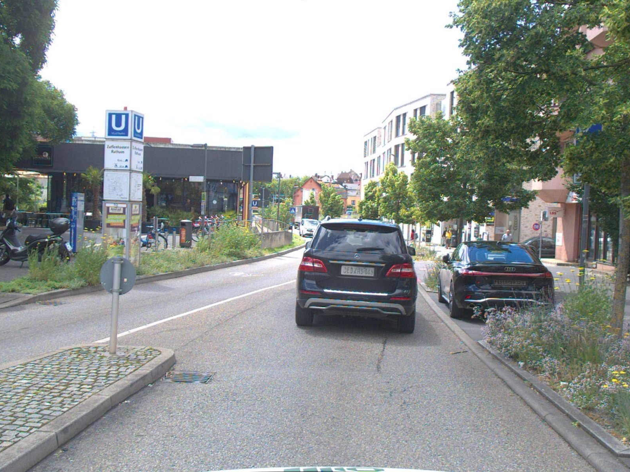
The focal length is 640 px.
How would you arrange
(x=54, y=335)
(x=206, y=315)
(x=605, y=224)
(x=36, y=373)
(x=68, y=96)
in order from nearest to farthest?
1. (x=36, y=373)
2. (x=54, y=335)
3. (x=206, y=315)
4. (x=605, y=224)
5. (x=68, y=96)

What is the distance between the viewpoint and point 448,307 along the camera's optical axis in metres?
13.7

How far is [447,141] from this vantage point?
60.9ft

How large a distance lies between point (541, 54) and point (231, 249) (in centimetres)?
1897

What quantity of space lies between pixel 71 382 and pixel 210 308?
19.7 feet

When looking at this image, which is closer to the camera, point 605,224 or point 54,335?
point 54,335

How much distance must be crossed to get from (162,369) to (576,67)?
18.4ft

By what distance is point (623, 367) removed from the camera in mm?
5221

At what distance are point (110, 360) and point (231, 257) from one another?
17811 millimetres

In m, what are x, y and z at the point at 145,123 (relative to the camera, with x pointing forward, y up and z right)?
(16.84, 2.85, -4.53)

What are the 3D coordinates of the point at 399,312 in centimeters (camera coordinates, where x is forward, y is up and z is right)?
(927, -106, 123)

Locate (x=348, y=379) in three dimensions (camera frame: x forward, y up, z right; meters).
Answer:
(6.66, -1.43, 0.35)

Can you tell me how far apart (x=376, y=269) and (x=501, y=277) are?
10.6ft

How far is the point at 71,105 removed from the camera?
2944cm

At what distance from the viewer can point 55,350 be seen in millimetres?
7657

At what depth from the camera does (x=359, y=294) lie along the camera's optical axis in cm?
910

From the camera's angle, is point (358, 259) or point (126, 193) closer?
point (358, 259)

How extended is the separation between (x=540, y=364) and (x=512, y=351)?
79cm

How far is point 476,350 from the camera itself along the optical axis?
28.6 ft

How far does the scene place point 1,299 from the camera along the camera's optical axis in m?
11.3

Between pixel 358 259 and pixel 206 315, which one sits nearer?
pixel 358 259

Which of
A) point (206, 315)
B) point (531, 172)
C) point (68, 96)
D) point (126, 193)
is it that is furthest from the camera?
point (68, 96)

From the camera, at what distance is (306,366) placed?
23.7 ft
